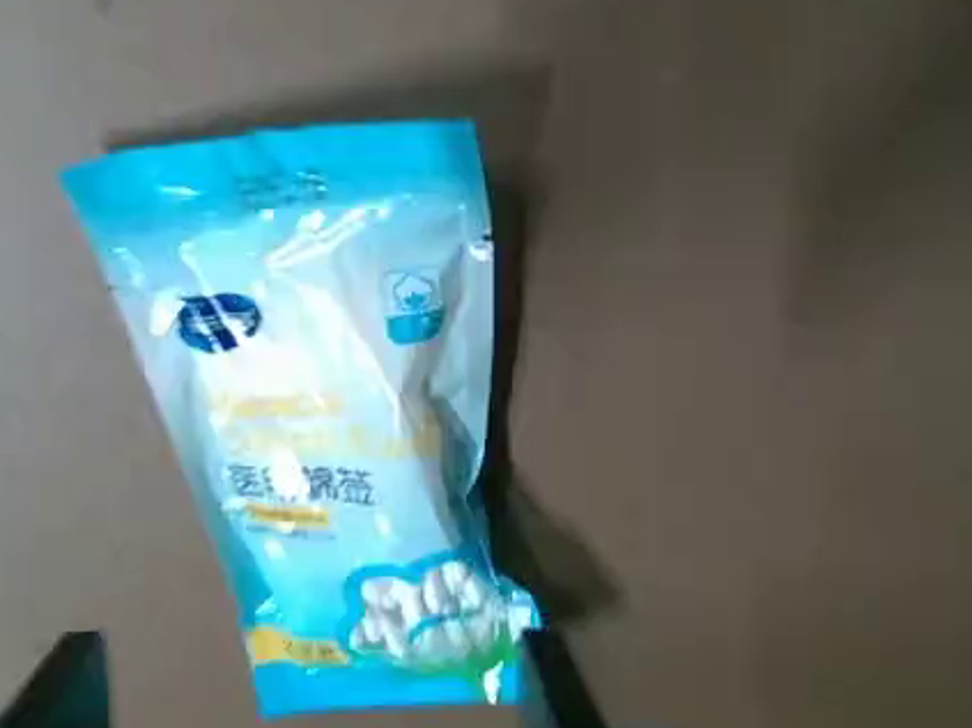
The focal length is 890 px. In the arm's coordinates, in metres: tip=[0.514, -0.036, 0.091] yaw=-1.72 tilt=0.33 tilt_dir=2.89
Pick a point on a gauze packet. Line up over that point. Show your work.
Gauze packet: at (302, 269)
Where the gripper would land: (345, 436)
Offset right in the image ≈ -0.009 m
Offset up in the image ≈ 0.042 m
Image right, in the arm's axes = (cos(yaw), sin(yaw)) = (cos(-1.72), sin(-1.72)) = (-0.149, -0.989)
Image up, in the arm's axes = (-sin(yaw), cos(yaw)) = (0.989, -0.149)
Move = offset right * image right + offset up * image up = -0.009 * (-0.149, -0.989) + 0.042 * (0.989, -0.149) = (0.043, 0.003) m
New position = tip + move = (0.514, -0.036) + (0.043, 0.003) = (0.557, -0.033) m
Length of the move = sqrt(0.043^2 + 0.003^2) = 0.043 m
Lined up already (within 0.02 m)? 0.043 >= 0.02, so no
